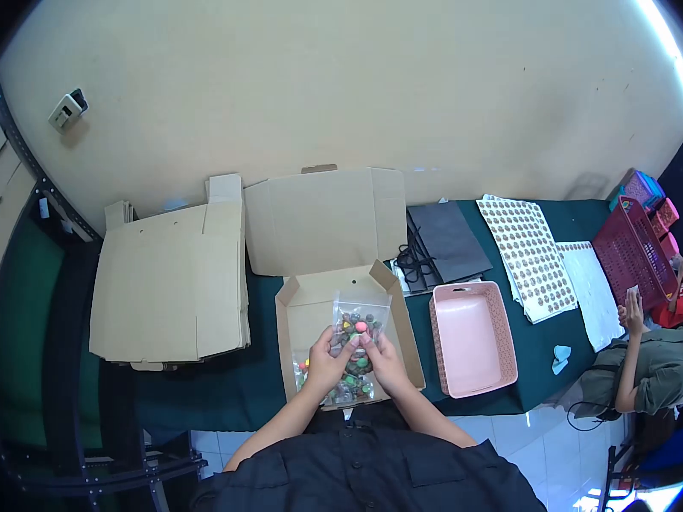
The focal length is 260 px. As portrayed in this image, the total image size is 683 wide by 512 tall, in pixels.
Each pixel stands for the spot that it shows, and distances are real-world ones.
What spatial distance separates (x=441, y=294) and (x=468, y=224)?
336mm

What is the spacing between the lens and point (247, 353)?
1.983 feet

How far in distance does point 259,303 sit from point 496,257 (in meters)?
0.793

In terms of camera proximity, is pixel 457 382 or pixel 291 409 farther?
pixel 457 382

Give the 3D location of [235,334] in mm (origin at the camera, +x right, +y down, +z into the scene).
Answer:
(-210, 154, 469)

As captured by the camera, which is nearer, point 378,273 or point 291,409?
point 291,409

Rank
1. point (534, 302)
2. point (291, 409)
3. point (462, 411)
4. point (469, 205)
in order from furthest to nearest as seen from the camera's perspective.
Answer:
point (469, 205) > point (534, 302) > point (462, 411) > point (291, 409)

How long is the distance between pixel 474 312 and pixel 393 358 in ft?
1.436

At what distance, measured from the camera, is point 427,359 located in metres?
0.668

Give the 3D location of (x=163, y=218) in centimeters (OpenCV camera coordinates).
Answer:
(-49.3, -10.4, 59.9)

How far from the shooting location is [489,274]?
0.770 meters

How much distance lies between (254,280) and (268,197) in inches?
9.93

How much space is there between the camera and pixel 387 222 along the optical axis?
0.785 metres

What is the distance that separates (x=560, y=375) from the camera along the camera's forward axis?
58.2cm

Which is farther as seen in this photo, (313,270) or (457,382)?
(313,270)

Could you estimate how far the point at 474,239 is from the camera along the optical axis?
83.7 cm

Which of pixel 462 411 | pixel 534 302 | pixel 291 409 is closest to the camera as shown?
pixel 291 409

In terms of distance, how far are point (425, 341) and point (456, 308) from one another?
132 mm

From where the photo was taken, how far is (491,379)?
616 mm

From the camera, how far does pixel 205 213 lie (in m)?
0.612

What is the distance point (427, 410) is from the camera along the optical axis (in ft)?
1.194

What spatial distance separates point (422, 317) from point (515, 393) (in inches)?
14.91

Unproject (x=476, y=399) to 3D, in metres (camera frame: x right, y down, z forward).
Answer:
(0.364, 0.391, 0.565)
